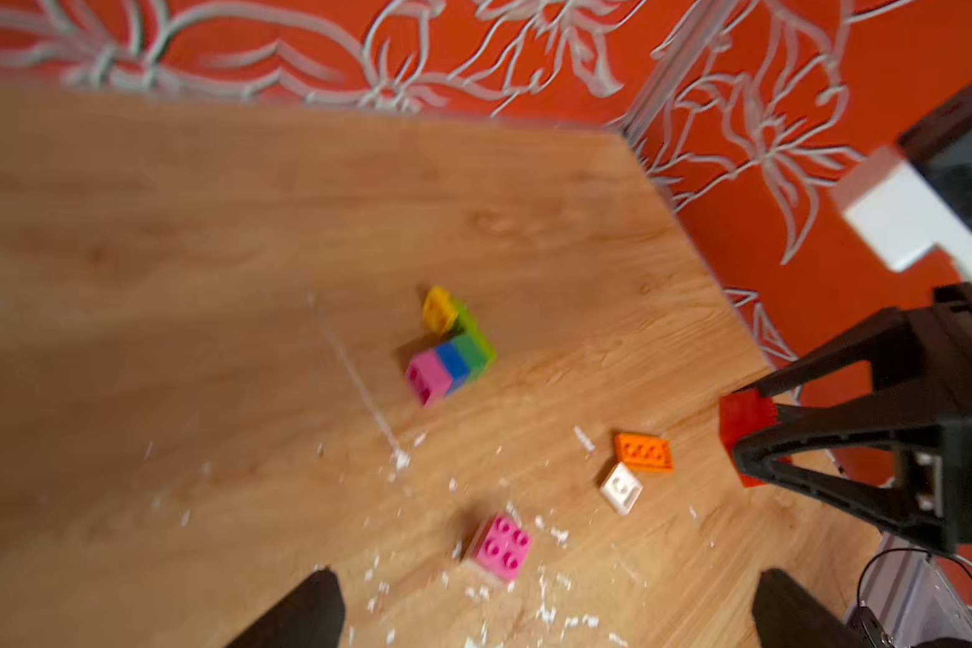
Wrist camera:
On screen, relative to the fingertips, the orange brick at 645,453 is higher.
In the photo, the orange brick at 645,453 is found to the right of the gripper.
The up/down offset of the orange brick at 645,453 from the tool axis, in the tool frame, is 19.3 centimeters down.
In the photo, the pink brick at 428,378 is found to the left of the gripper.
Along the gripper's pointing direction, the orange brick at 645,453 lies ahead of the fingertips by 27.8 centimeters.
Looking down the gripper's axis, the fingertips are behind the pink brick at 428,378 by 22.6 centimeters.
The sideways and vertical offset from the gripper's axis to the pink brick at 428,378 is 9.2 centimeters left and 7.9 centimeters down.
